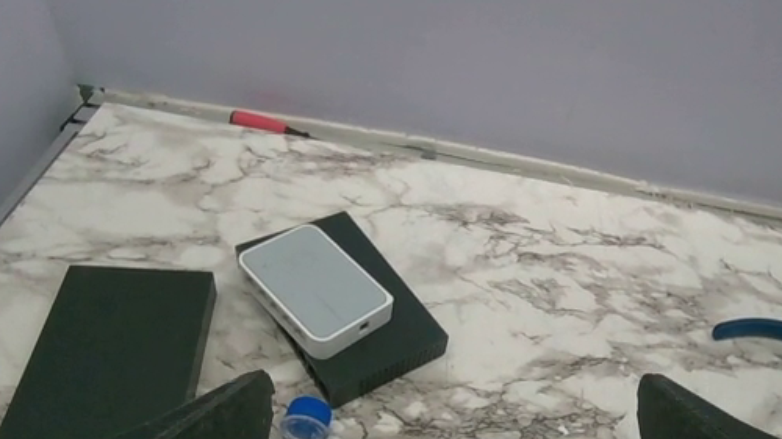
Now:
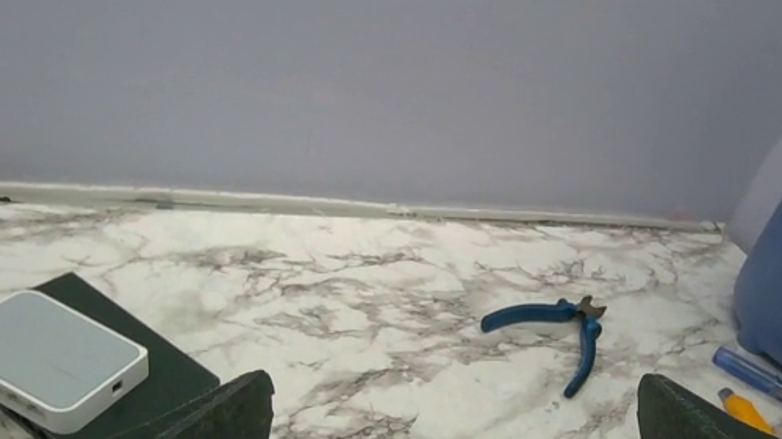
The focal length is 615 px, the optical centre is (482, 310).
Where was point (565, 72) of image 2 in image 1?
out of view
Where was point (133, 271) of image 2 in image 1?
[393, 215]
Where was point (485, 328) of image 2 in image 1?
[717, 336]
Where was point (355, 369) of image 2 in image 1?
[574, 351]
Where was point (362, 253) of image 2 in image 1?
[602, 231]
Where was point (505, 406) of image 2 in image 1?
hidden
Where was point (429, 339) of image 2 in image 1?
[654, 335]
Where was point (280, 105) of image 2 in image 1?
[551, 70]
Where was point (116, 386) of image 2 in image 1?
[363, 326]
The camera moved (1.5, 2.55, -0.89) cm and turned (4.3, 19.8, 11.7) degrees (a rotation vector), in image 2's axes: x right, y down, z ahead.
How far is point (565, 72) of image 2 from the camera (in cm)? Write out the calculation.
Same point in image 1: out of view, so can't triangulate
Depth by eye ≈ 70.8 cm
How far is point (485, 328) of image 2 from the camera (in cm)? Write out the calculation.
Same point in image 1: (717, 336)
Lens distortion: small
With the camera's turn undone = (717, 336) rotated by (-4.3, -19.8, -11.7) degrees = (501, 355)
Parallax in y = 355 - 328 = 27 px
Pixels from centre = 355 - 310 = 45 px
Depth = (focal length · move down - pixels from centre · move ahead) / parallax = (615 · 2.55 - 45 · (-0.89)) / 27 = (1568.25 - (-40.05)) / 27 = 1608.3 / 27 = 59.6 cm
